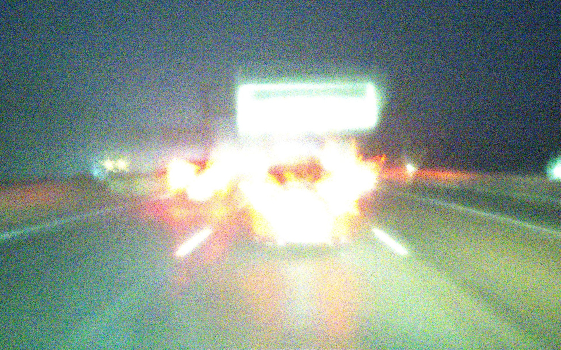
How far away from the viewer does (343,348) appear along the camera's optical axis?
8288 mm

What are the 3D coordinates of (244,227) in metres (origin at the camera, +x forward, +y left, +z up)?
(15.05, 0.50, -0.84)

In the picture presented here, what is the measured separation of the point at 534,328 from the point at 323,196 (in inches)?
239

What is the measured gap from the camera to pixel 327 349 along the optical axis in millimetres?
8173

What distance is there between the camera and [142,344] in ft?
26.9

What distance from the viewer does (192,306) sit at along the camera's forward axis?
10.7m

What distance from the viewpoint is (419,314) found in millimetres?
10113

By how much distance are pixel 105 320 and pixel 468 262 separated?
304 inches

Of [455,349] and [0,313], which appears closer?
[455,349]

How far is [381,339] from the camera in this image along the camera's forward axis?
8643 mm

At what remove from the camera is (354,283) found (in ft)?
41.1

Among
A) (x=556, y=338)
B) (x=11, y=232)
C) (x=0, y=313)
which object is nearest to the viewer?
(x=556, y=338)

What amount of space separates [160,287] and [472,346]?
4.64 meters

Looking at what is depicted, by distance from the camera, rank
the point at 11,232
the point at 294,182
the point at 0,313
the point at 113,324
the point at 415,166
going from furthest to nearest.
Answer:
1. the point at 415,166
2. the point at 11,232
3. the point at 294,182
4. the point at 0,313
5. the point at 113,324

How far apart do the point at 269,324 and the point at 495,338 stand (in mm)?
2082

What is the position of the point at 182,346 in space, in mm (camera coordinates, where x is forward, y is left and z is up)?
(8223, 788, -1432)

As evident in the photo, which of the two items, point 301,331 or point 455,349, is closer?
point 455,349

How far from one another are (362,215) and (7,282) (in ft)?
17.5

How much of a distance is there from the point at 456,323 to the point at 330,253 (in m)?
5.59

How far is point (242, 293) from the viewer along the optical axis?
1156 cm

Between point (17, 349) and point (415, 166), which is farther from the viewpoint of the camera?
point (415, 166)

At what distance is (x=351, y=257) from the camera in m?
14.8

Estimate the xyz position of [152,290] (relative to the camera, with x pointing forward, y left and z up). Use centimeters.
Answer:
(1169, 147, -139)
